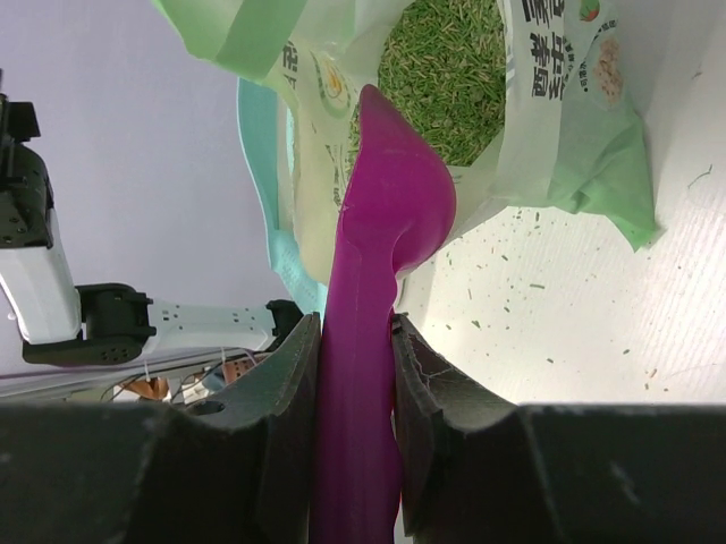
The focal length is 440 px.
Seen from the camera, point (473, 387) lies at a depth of eighty-seven millimetres.
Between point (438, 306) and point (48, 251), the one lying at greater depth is point (438, 306).
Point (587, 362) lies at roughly three hundred forty-five millimetres from the camera.
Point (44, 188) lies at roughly three hundred seventy-one millimetres from the camera.
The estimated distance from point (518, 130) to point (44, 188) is three hundred eighty-three millimetres.
